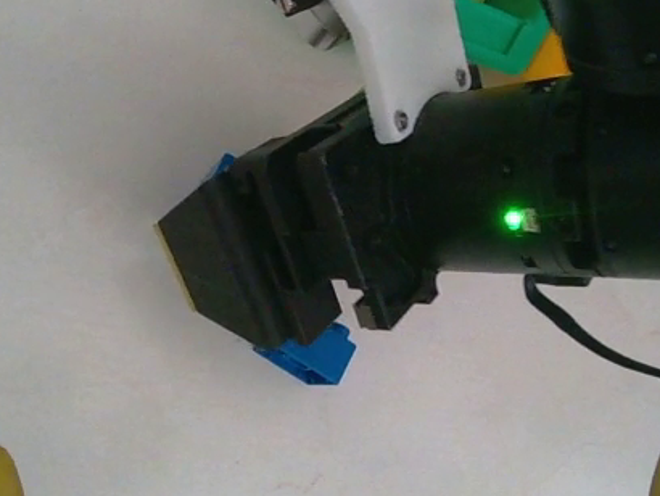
Relative to the point at (654, 0), how far back does the point at (161, 153) sit? Answer: 172 millimetres
Relative to the point at (451, 219), how far back does the point at (588, 475) sit? Answer: 173 millimetres
Relative to the point at (449, 124), how far back does the point at (171, 480) sit? Answer: 83 millimetres
Judge whether the point at (314, 392) lies more than 200 millimetres away from the camera. Yes or no? Answer: Yes
What distance separates the point at (451, 219) from the point at (161, 153)? Answer: 157 millimetres
dist the point at (654, 0) to the point at (314, 392)? Answer: 221 millimetres
